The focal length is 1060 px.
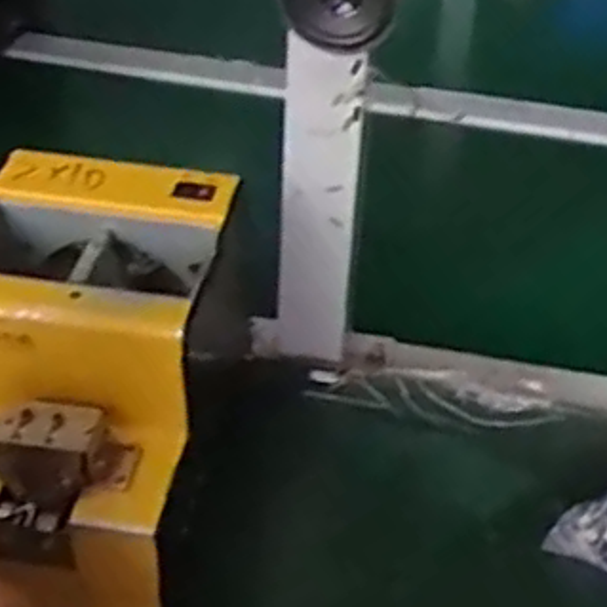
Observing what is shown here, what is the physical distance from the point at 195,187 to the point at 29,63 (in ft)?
1.66

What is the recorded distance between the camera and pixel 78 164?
0.56 metres

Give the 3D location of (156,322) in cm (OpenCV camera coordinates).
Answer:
(-6.4, 0.8, 46.9)

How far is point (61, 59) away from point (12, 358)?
0.60 meters

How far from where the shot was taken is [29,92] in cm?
100.1

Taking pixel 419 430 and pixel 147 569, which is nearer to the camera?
pixel 147 569

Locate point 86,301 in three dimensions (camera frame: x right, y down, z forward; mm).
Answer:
(-96, -1, 479)

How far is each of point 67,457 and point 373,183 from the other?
2.184 ft

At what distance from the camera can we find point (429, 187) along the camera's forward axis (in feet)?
3.62

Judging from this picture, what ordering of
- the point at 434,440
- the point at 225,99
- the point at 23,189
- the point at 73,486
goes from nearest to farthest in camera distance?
the point at 73,486, the point at 23,189, the point at 434,440, the point at 225,99

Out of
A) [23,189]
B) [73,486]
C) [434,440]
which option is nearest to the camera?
[73,486]

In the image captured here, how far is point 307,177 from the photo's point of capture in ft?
1.86

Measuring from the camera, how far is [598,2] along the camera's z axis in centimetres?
114.9

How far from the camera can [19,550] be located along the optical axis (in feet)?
1.60

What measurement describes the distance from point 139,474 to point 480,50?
33.50 inches

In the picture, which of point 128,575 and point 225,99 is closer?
point 128,575

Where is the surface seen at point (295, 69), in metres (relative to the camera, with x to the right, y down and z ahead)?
(-0.004, -0.115, 0.521)

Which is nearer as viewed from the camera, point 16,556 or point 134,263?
point 16,556

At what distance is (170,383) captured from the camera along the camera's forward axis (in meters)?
0.48

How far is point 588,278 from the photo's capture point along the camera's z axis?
0.90 meters

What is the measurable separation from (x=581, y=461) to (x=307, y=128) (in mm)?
244

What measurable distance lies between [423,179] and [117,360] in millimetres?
668

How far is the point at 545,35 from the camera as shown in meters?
1.18
